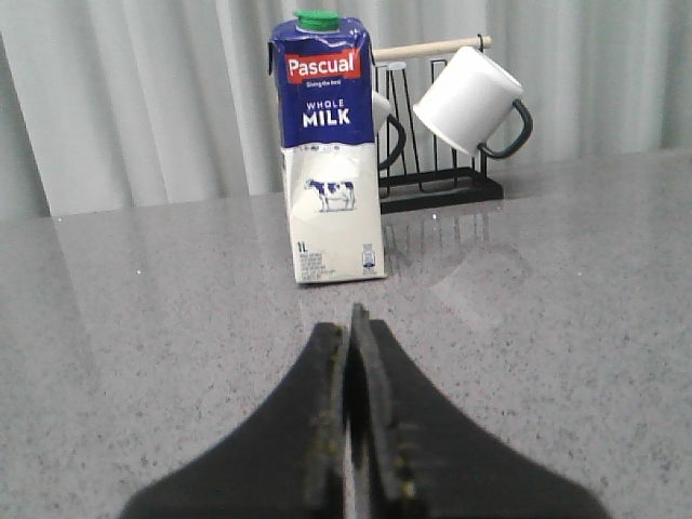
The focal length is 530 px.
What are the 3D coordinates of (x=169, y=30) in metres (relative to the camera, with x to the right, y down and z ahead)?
(-0.240, -0.276, 0.721)

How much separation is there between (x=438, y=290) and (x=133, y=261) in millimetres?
337

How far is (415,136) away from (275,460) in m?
0.733

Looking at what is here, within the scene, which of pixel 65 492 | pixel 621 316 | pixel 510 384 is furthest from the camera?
pixel 621 316

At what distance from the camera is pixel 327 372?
9.3 centimetres

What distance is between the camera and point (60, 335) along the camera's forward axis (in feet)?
1.352

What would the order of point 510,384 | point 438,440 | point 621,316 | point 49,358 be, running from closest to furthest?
point 438,440 < point 510,384 < point 621,316 < point 49,358

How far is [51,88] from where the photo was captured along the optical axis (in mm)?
734

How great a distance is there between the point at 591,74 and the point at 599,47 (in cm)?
3.7

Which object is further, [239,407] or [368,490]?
[239,407]

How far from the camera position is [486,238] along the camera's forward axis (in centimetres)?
50.4

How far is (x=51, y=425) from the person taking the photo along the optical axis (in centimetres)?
30.1

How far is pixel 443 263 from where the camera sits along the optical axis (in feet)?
1.505

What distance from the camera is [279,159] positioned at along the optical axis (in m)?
0.787

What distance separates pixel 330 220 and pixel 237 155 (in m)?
0.417

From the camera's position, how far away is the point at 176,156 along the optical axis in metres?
0.778

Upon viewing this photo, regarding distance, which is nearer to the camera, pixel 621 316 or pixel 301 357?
pixel 301 357

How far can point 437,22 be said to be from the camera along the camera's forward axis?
2.324ft

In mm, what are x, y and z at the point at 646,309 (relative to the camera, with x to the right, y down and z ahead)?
(193, 48, 345)

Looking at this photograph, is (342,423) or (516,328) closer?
(342,423)

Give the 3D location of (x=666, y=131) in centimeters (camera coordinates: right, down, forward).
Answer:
(46.8, -15.2, 78.3)

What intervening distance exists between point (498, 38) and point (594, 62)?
0.144 m

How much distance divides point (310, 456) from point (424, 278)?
37.4 centimetres
